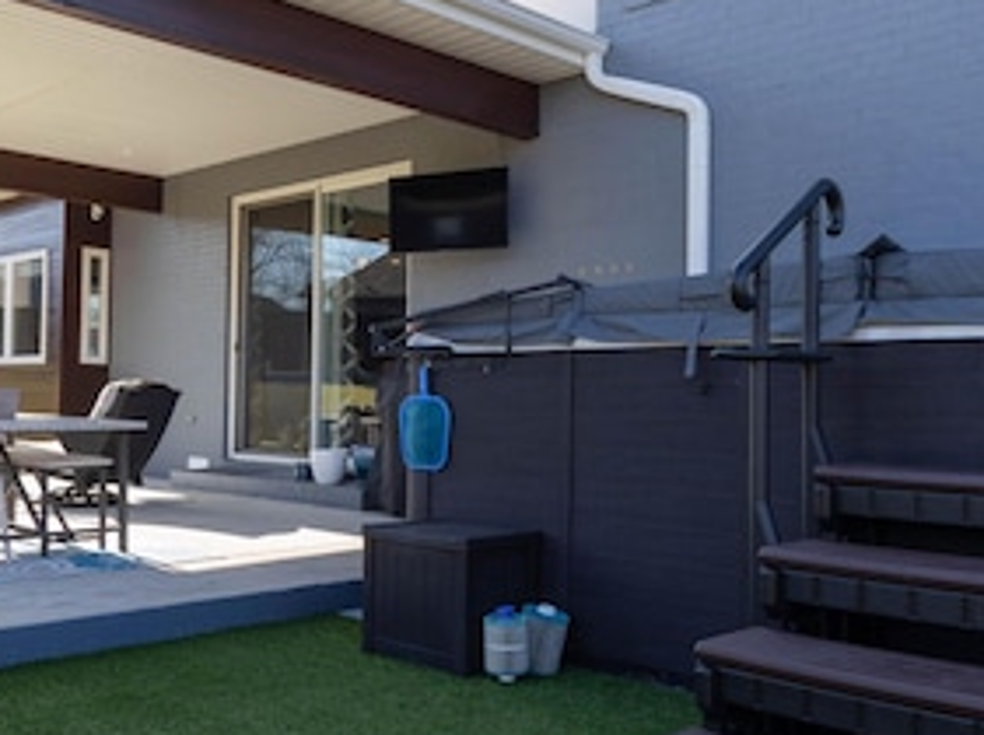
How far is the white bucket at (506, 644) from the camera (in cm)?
420.3
